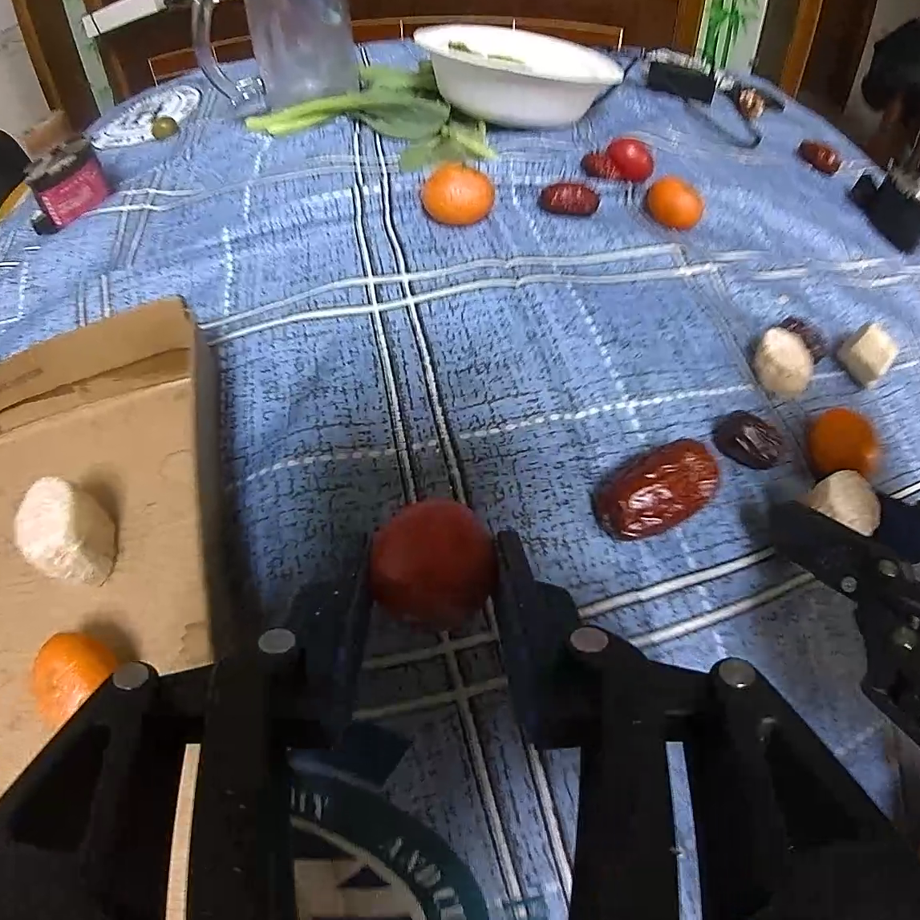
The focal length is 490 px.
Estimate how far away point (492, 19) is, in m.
0.644
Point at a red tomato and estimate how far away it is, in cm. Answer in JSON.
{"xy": [432, 556], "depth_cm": 10.2}
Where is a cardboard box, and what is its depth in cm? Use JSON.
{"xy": [35, 383], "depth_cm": 16.2}
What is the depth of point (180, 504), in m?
0.158
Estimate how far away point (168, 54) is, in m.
0.720
